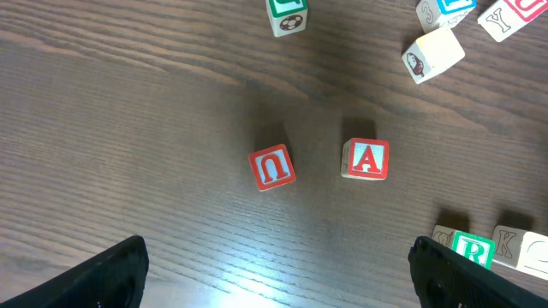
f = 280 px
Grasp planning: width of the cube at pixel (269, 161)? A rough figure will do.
3 cm
